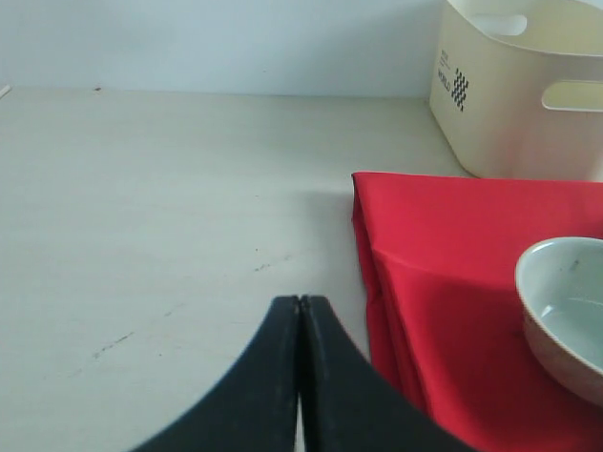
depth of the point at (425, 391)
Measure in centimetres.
25.2 centimetres

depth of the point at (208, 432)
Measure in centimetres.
6.3 centimetres

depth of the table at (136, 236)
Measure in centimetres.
39.1 centimetres

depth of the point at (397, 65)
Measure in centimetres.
61.7 centimetres

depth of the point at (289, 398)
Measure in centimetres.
7.6 centimetres

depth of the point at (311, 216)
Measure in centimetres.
42.2 centimetres

